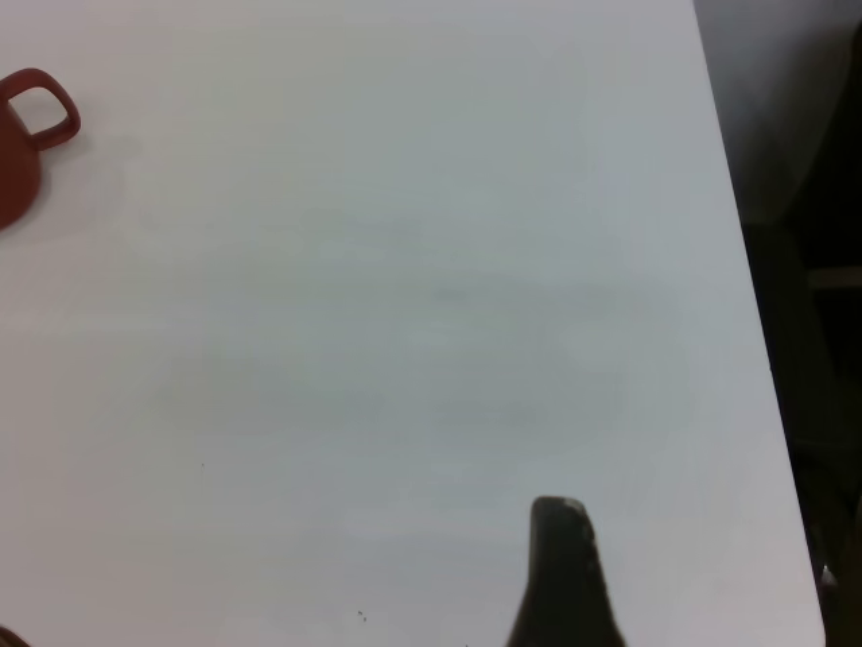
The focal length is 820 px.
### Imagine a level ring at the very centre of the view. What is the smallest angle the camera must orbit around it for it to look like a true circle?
30 deg

